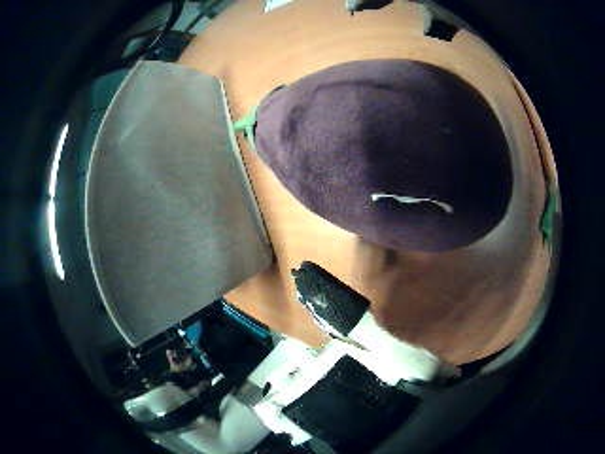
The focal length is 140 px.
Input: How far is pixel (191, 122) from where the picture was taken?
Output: 10.8 cm
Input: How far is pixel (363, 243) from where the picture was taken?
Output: 11.3 cm
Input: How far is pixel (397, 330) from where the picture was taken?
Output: 10.8 cm
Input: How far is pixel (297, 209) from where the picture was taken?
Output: 13.8 cm
